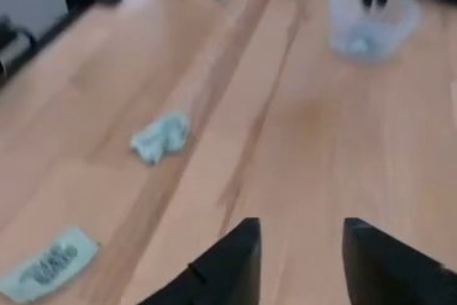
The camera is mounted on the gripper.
Q: In the wrist-mounted camera's picture, how far above or below the tool's aim does the green-and-white packet located at (46, 272) appear?
A: 93 mm down
Q: What's the z-distance of the green-and-white packet located at (46, 272) from the camera?
A: ~246 mm
Q: Determine the left-right offset of the green-and-white packet located at (46, 272) from the fingertips.
A: 145 mm to the left
